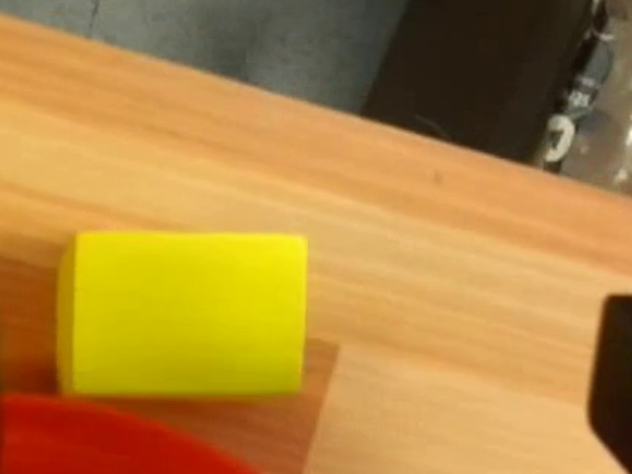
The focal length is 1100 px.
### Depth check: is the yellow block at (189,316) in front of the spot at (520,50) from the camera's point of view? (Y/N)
Y.

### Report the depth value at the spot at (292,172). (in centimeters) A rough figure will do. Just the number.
23

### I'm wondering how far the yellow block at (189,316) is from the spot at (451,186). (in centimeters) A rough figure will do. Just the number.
7

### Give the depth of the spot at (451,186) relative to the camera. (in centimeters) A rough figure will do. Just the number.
24

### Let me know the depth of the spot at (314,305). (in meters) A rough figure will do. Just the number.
0.24

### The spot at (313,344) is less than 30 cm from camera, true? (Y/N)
Y.

